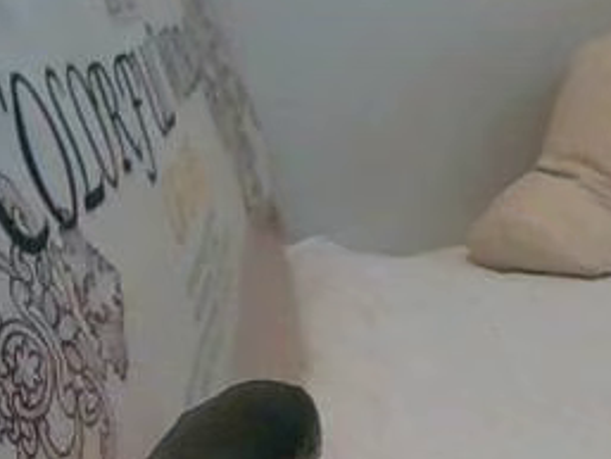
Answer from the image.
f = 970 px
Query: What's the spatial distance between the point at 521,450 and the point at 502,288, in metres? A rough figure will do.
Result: 0.39 m.
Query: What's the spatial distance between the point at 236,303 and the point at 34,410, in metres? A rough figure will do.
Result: 0.50 m.
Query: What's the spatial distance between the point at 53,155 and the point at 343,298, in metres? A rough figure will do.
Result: 0.74 m.
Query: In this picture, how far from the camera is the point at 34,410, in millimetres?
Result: 298 mm.
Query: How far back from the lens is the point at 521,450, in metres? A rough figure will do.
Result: 0.72 m.
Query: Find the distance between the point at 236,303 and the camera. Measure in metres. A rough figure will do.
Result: 0.79 m.
